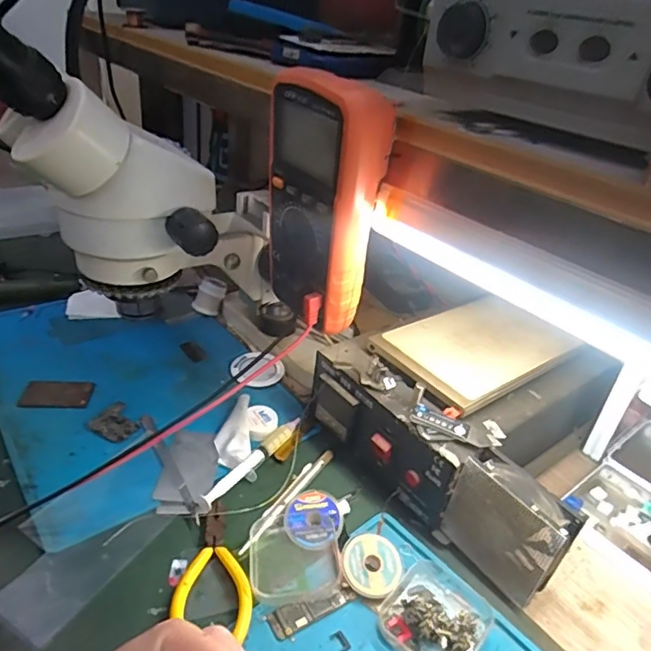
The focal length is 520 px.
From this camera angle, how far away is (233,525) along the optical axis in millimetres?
409

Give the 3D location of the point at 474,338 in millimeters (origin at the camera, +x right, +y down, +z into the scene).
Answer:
(139, 12, 490)

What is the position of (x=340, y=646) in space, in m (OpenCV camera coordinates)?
(0.010, 0.209, 0.341)

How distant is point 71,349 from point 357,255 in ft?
1.224

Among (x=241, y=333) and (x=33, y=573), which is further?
(x=241, y=333)

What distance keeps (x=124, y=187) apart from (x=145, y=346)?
0.252m

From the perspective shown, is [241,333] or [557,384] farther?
[241,333]

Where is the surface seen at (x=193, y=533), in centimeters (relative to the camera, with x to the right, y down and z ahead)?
(-10.0, 15.8, 39.8)

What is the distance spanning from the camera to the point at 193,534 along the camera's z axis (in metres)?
0.397

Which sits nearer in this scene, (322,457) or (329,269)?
(329,269)

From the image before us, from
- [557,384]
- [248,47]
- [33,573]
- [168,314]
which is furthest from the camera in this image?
[168,314]

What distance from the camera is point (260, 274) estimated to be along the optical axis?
0.530 meters

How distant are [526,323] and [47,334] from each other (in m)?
0.522

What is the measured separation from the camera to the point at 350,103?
0.999 ft

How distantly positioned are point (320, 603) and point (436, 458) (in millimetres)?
130

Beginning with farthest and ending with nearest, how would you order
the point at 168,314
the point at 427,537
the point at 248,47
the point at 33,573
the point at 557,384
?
the point at 168,314 > the point at 248,47 > the point at 557,384 > the point at 427,537 > the point at 33,573

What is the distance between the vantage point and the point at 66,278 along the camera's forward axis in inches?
26.59

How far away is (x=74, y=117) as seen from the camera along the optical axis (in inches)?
13.40

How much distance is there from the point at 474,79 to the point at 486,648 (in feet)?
1.202

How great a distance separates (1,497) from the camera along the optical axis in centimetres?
41.1

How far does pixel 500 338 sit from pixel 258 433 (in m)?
0.245

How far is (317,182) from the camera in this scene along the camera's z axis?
353 mm

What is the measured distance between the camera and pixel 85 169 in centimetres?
36.2
